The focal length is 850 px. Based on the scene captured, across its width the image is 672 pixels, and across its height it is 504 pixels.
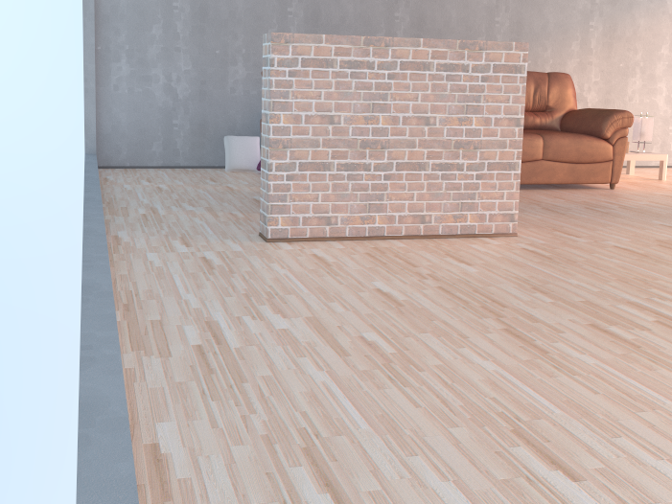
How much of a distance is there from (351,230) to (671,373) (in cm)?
217

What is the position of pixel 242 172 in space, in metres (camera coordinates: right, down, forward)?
(-0.84, -0.71, 7.53)

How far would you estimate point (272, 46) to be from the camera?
4.16 metres

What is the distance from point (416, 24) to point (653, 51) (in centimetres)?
265

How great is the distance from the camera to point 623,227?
517 cm

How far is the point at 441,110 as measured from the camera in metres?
4.48

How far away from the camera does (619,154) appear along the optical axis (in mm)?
7031

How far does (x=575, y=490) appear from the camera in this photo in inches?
70.9

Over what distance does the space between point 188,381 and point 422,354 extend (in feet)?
2.43

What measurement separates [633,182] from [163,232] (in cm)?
478

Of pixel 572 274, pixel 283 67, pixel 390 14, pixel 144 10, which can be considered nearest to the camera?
pixel 572 274

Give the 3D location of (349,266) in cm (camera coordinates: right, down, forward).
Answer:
(6, 7, 384)

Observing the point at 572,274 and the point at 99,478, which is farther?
the point at 572,274

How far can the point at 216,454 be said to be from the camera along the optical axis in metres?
1.90

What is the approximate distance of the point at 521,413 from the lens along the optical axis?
2.20 m

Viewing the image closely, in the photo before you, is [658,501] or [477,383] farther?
[477,383]

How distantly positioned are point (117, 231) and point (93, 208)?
0.20 meters

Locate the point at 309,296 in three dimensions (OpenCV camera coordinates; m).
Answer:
(-0.10, 0.17, 3.29)

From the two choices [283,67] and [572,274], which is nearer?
[572,274]

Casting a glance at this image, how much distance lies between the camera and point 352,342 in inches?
108

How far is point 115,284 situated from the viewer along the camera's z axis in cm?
338

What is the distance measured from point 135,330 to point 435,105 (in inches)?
90.4

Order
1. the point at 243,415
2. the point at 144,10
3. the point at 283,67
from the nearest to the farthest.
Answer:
the point at 243,415 → the point at 283,67 → the point at 144,10
